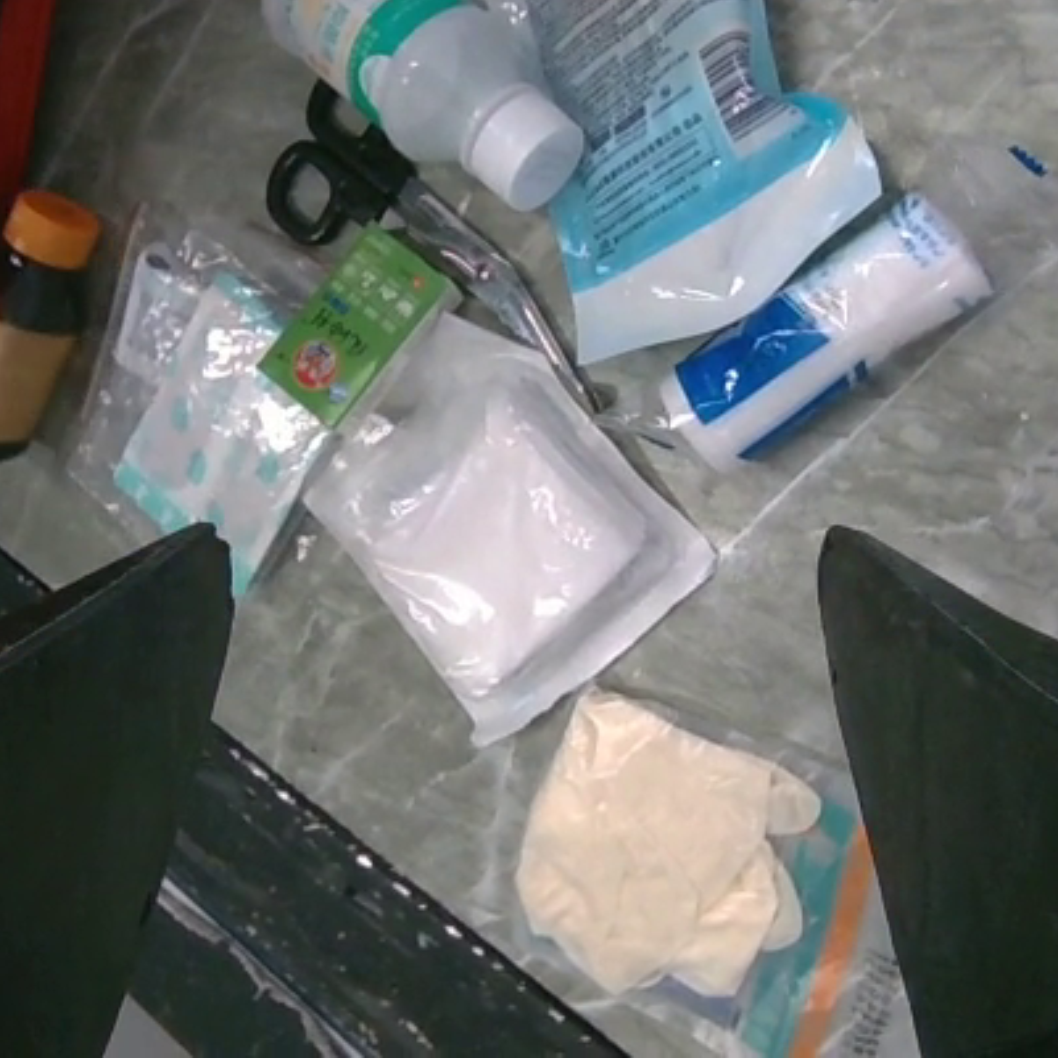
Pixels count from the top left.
Operator: Compare the small green box at (341, 320) with the orange cap at (51, 230): which one is closer to the camera? Format: JSON
Robot: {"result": "small green box"}
Operator: Quick one: depth of the teal label at (389, 25) (centimeters)? Format: JSON
Robot: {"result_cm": 28.2}
Operator: To grasp the small green box at (341, 320), what opening width is needed (centimeters)? Format: JSON
Robot: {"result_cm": 3.4}
Operator: How much distance separates the camera from the blue-and-white printed pouch at (658, 30) (centimeters)? Format: JSON
Robot: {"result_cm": 26.8}
Operator: Would the blue-and-white bandage roll at (829, 320) make it through a 1.7 centimeters-wide passage? Format: JSON
Robot: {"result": false}
Operator: Need to know how long the blue-and-white bandage roll at (829, 320) is before moving on. (Unit: centimeters) Format: JSON
Robot: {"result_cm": 8.3}
Operator: How far off is the teal label at (389, 25) from the orange cap at (51, 230) (centimeters)? Format: JSON
Robot: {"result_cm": 16.6}
